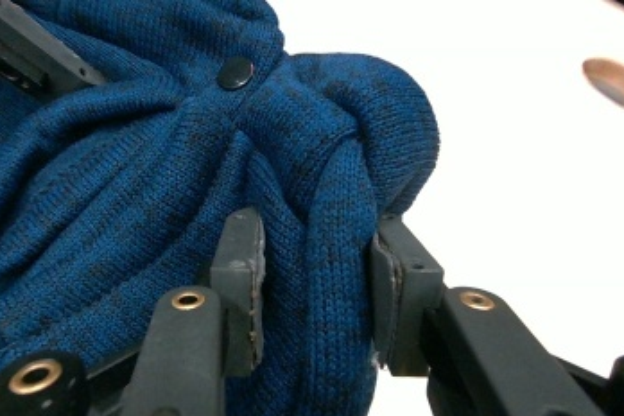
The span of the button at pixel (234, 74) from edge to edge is 1 cm.
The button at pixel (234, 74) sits 11 cm from the camera.
